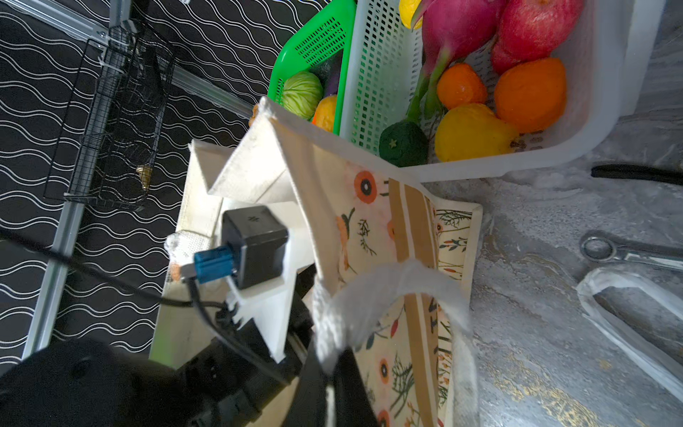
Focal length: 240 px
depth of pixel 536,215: 25.7 centimeters
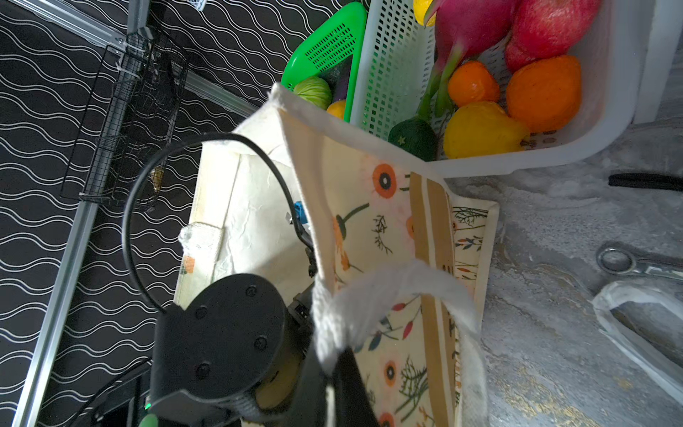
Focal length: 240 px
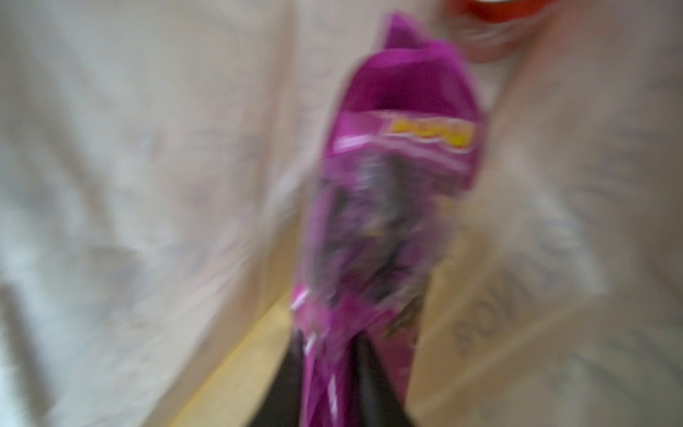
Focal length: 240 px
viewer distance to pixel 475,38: 20.2 centimeters
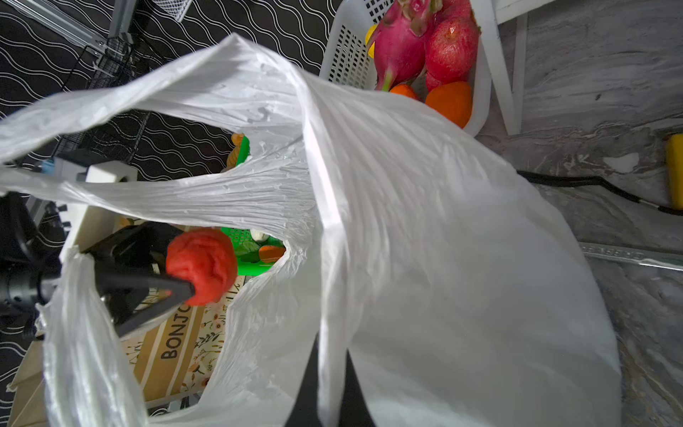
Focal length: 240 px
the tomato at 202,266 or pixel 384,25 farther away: pixel 384,25
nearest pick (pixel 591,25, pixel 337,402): pixel 337,402
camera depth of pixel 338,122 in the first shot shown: 37.2 centimeters
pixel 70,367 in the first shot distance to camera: 10.5 centimeters
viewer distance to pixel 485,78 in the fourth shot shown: 22.0 centimeters
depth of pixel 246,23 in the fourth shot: 53.2 centimeters
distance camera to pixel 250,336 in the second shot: 12.4 centimeters
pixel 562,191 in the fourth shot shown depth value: 24.2 centimeters
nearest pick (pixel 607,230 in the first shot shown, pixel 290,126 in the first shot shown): pixel 290,126 in the first shot shown
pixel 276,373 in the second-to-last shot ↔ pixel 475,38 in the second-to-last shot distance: 26.3 centimeters
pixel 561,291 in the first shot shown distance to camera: 23.3 centimeters
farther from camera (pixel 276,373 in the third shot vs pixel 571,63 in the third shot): pixel 571,63 in the third shot
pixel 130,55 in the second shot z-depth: 57.6 centimeters
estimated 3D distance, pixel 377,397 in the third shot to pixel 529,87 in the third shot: 24.3 centimeters
